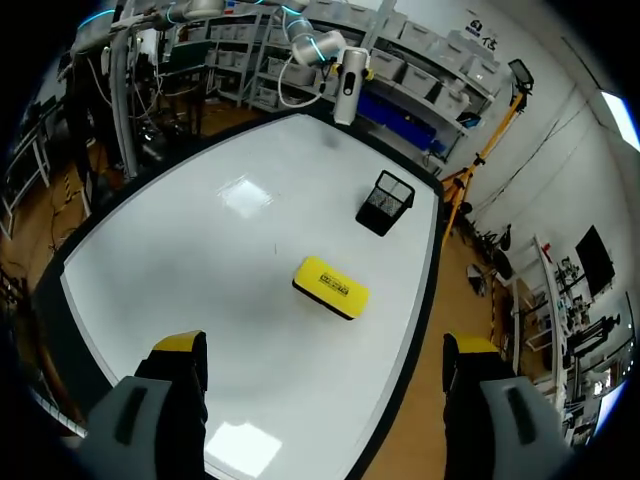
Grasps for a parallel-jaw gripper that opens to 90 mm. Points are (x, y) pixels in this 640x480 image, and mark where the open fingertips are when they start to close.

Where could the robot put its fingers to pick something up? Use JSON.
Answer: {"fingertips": [[370, 185], [408, 210]]}

